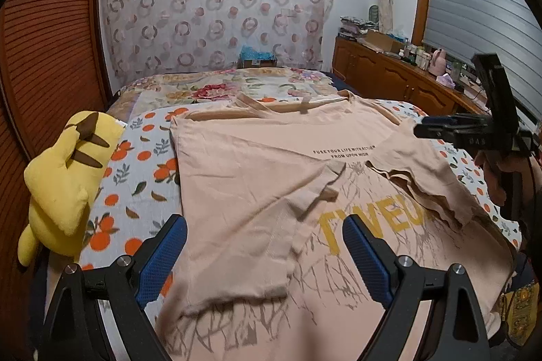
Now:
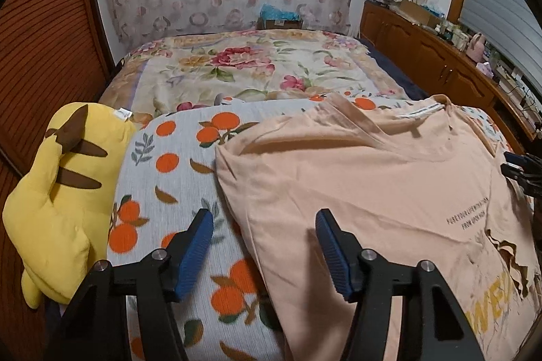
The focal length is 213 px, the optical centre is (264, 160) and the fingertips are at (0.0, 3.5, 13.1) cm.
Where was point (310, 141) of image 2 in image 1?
[221, 115]
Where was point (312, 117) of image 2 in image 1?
[225, 105]
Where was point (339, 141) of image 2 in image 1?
[238, 115]
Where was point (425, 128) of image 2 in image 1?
[316, 109]
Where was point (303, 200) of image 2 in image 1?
[207, 134]
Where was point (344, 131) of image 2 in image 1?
[239, 109]
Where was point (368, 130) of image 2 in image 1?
[257, 108]
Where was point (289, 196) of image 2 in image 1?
[201, 133]
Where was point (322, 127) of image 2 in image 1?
[227, 108]
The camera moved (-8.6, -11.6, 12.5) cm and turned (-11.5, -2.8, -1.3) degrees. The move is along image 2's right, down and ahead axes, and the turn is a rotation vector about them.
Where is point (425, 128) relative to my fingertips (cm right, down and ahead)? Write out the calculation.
Same point in image 1: (316, 109)
Lens distortion: too large to triangulate
Estimated depth: about 19.9 cm
Right of the camera: about 19.5 cm
Down from the camera: about -3.9 cm
From the fingertips = (right, down, depth) - fingertips = (19.5, -3.9, 19.9) - (0.0, 3.5, 13.1) = (19.5, -7.4, 6.8) cm
Is that point where the fingertips would close? no
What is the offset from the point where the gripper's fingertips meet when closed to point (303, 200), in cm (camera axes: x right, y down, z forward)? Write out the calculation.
Same point in image 1: (207, 134)
Lens distortion: small
Without the rotation = (207, 134) rotated by (11.5, 2.8, 1.3) degrees = (217, 88)
Shift in y = 88 - 200 = -112 px
Pixels from centre = 88 - 160 = -72 px
Depth = (focal length * move down - pixels from centre * move ahead) / shift = (213 * (-11.6) - (-72) * 12.5) / (-112) = (-2470.8 - (-900)) / (-112) = -1570.8 / (-112) = 14.0 cm
Right of the camera = (x - centre x) * depth / focal length = (303 - 264) * 14.0 / 213 = 2.6 cm
Down from the camera = (y - centre y) * depth / focal length = (200 - 160) * 14.0 / 213 = 2.6 cm
From the fingertips = (right, down, depth) - fingertips = (2.6, 2.6, 14.0) - (0.0, 3.5, 13.1) = (2.6, -0.9, 0.9) cm
Is that point where the fingertips would close? maybe
